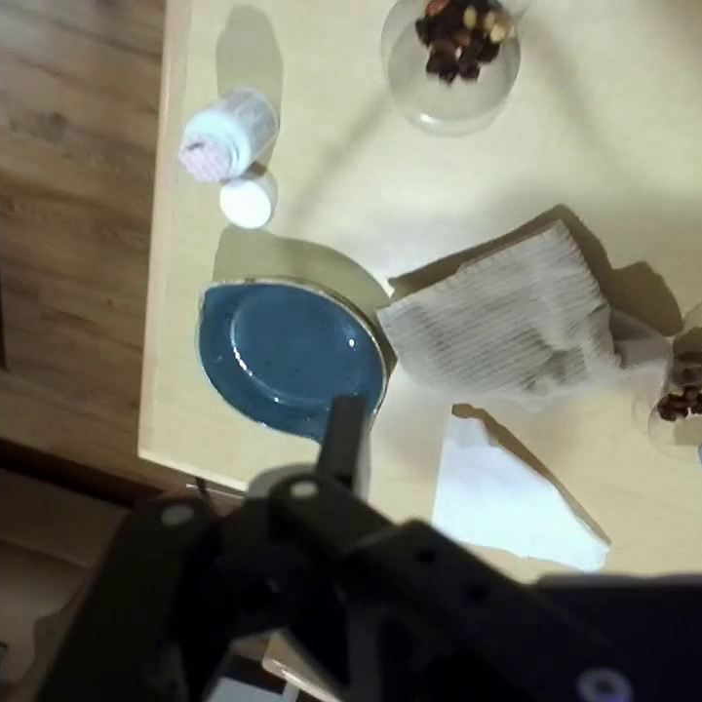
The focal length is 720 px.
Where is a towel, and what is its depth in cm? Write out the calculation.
Pixel: (512, 332)
Edge pixels: (488, 255), (555, 397)
Size in the image = sqrt((555 - 488)^2 + (397 - 255)^2) = 157 px
Actual size ≈ 13.2 cm
Depth = focal length * actual size / size in the image = 720 * 13.2 / 157 = 60.5 cm
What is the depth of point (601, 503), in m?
0.751
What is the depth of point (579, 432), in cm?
69.8
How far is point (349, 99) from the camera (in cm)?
54.3
